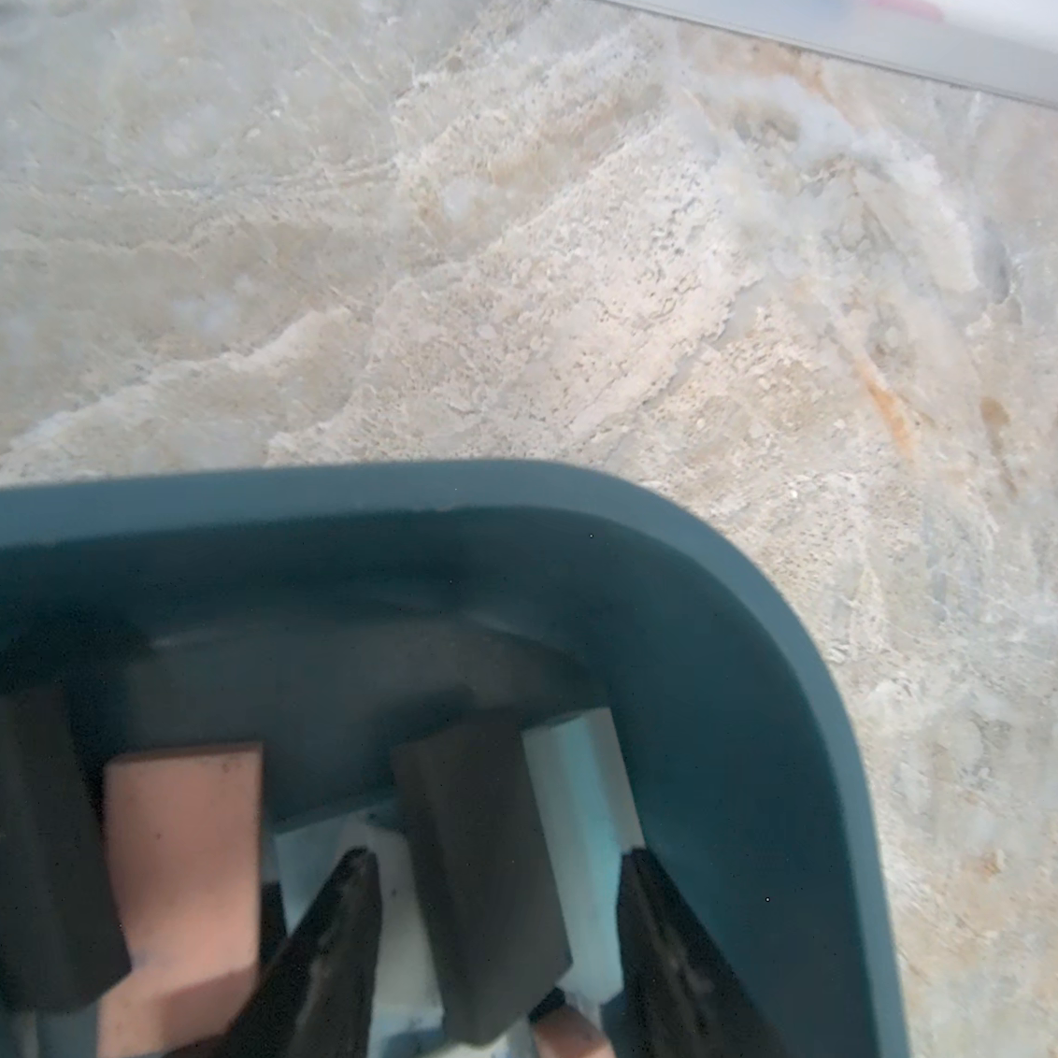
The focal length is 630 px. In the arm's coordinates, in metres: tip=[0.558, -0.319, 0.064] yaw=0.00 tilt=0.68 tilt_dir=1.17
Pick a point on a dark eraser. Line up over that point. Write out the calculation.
Dark eraser: pixel (483, 937)
Where the gripper would land: (476, 839)
Error right in the image ≈ 0.002 m
Error up in the image ≈ -0.016 m
Image right, in the arm's axes = (cos(yaw), sin(yaw)) = (cos(0.00), sin(0.00)) = (1.000, 0.000)
Image up, in the arm's axes = (-sin(yaw), cos(yaw)) = (0.000, 1.000)
Move = error right * image right + error up * image up = 0.002 * (1.000, 0.000) + (-0.016) * (0.000, 1.000) = (0.002, -0.016) m
Goal = tip + move = (0.558, -0.319) + (0.002, -0.016) = (0.560, -0.335) m
Length of the move = sqrt(0.002^2 + (-0.016)^2) = 0.016 m
Lined up before moving (within 0.02 m)? 0.016 < 0.02, so yes
